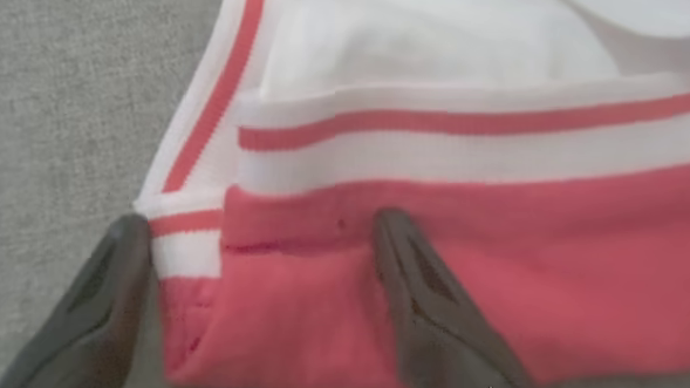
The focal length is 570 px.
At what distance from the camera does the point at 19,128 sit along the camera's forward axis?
10.8cm

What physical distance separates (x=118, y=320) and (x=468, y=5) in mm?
86

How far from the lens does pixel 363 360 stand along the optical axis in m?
0.092

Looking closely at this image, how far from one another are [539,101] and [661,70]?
0.080ft

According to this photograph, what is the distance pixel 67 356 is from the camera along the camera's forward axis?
7.0 centimetres

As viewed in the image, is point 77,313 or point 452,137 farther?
point 452,137

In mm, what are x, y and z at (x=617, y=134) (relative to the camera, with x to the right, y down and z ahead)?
(48, -11, 109)

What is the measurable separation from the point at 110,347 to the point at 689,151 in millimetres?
102

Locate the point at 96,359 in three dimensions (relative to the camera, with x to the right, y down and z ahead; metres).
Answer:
(-0.033, 0.022, 0.073)

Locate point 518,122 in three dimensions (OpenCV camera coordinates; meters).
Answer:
(0.031, -0.013, 0.108)

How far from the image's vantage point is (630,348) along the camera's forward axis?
9.6 cm

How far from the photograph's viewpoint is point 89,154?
106mm

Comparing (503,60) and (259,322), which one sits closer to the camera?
(259,322)

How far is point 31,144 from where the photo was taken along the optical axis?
10.6 cm

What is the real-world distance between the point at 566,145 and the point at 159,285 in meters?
0.076

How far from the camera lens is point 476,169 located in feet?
0.347

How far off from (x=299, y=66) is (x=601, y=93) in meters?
0.055

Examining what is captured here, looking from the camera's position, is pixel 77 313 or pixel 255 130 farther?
pixel 255 130

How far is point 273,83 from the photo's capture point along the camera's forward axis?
105 millimetres

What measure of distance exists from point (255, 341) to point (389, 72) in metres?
0.053

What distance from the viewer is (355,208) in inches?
4.05
